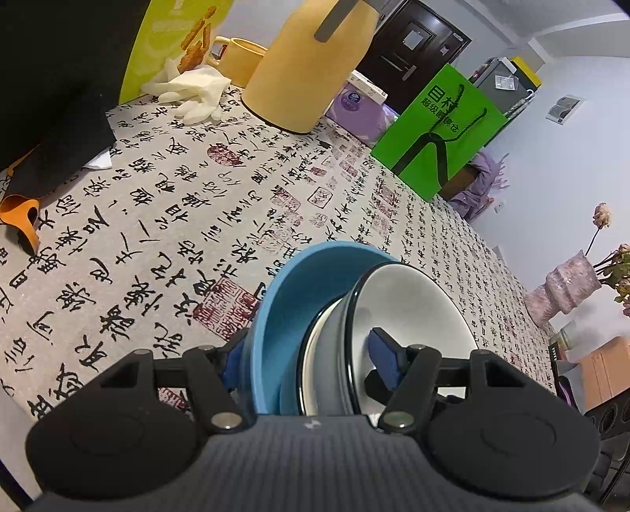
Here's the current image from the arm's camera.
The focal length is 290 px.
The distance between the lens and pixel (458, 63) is 3.407 m.
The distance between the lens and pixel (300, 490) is 0.040 m.
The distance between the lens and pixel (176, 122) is 0.313 m.
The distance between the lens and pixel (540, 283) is 1.124 m.
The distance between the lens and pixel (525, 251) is 1.341 m.
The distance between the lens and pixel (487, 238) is 1.759 m.
